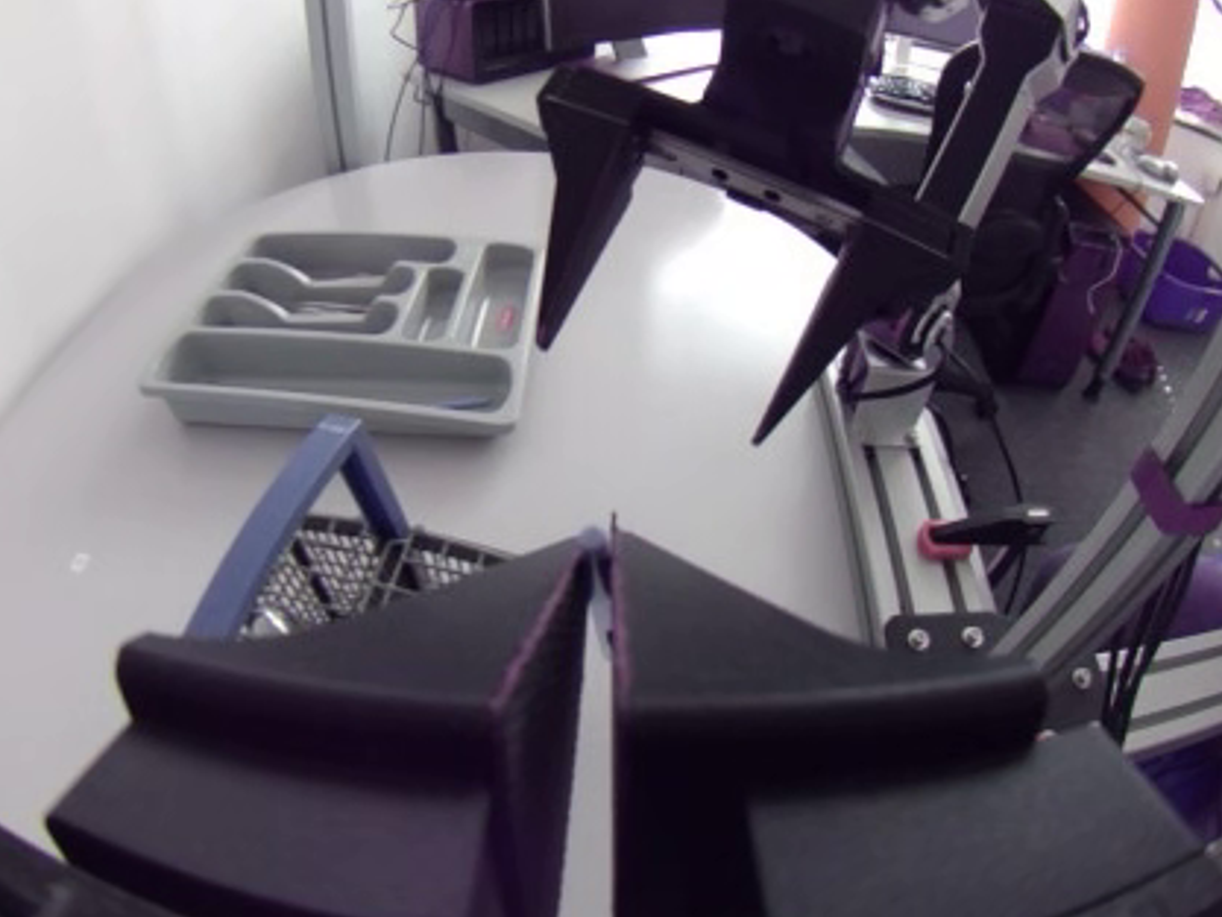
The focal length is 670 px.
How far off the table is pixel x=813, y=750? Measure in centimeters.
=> 35.2cm
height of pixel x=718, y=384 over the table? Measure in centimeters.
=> 0.0cm
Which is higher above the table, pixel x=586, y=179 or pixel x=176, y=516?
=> Pixel x=586, y=179
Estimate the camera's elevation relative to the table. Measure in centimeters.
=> 39.5cm
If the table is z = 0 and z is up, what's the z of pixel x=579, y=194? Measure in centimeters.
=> 30.5cm
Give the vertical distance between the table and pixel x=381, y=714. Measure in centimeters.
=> 35.5cm
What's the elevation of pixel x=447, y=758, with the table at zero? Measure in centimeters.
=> 35.2cm
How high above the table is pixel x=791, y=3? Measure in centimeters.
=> 37.1cm
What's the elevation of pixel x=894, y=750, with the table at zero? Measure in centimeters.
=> 35.2cm
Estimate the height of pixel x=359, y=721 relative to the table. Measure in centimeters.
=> 35.4cm
